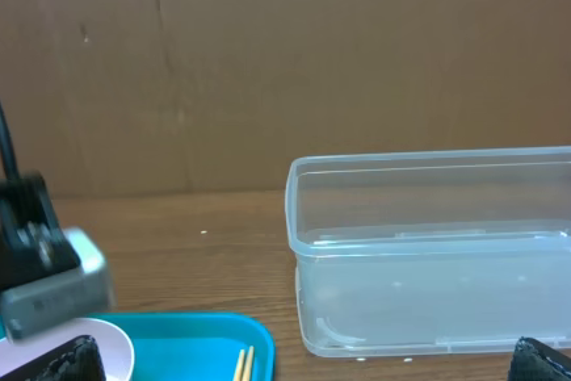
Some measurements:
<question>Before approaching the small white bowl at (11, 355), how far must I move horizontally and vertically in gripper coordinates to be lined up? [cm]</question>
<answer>Left 20.3 centimeters and down 14.5 centimeters.</answer>
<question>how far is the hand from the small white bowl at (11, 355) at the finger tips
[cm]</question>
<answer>29.0 centimeters.</answer>
